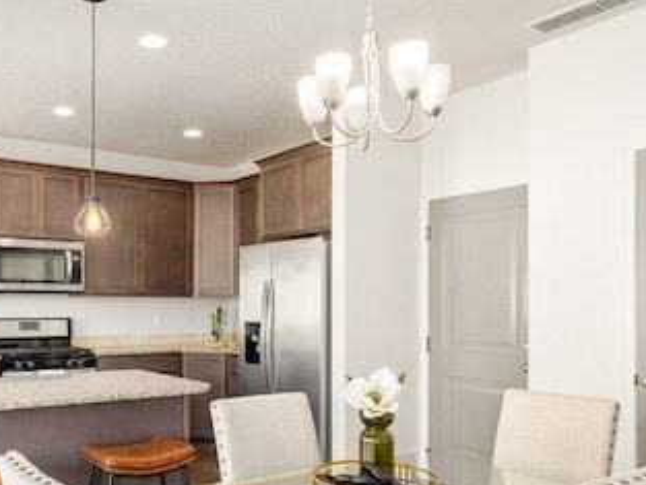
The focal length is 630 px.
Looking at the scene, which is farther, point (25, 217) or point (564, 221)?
point (25, 217)

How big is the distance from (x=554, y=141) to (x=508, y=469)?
6.33 feet

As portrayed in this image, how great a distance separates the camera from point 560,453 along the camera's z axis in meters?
2.40

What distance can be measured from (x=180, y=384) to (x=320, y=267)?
5.60 feet

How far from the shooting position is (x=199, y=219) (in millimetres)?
5741

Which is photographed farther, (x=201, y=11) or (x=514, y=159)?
(x=514, y=159)

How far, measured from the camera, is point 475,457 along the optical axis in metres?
4.08

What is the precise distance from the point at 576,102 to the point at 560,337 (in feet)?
4.00

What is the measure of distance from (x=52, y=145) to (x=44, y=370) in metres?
1.98

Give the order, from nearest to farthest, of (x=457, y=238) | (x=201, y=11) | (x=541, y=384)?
(x=201, y=11)
(x=541, y=384)
(x=457, y=238)

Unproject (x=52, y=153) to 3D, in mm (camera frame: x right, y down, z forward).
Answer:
(-2333, -775, 5211)

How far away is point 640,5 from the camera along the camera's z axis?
11.2ft

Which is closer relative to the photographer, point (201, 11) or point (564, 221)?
point (201, 11)

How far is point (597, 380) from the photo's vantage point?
3438mm

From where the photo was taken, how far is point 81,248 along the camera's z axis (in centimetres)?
500

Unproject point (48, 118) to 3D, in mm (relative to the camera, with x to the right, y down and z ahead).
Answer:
(-2048, -931, 4523)

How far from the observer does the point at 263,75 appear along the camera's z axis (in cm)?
395

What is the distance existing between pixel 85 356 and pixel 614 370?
11.7 feet

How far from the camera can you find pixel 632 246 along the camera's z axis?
340 cm

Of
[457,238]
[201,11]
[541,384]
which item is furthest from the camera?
[457,238]

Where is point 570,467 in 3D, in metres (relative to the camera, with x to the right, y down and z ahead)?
(0.85, 0.80, 2.37)

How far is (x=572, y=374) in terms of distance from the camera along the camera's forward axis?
3.53 m

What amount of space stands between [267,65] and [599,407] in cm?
250
